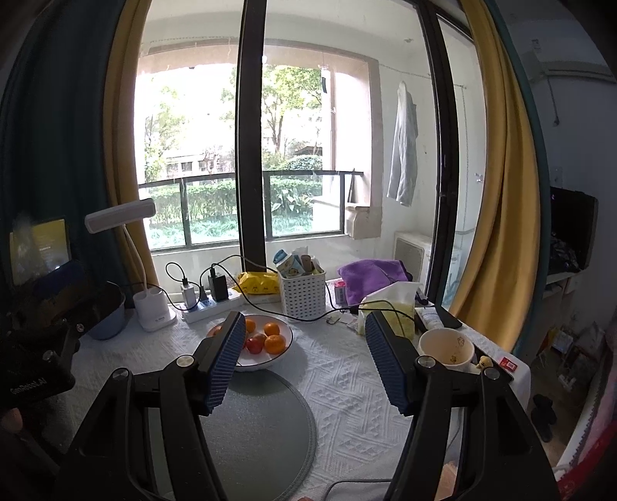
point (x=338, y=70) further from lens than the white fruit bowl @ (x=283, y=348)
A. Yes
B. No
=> A
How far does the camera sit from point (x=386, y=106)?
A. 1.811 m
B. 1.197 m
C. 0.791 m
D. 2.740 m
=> A
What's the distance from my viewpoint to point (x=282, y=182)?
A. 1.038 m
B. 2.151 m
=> B
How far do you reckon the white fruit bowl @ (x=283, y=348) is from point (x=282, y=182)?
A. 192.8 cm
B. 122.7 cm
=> A
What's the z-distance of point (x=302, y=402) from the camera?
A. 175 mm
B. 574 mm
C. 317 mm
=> C
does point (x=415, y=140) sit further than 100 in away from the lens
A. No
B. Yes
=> A
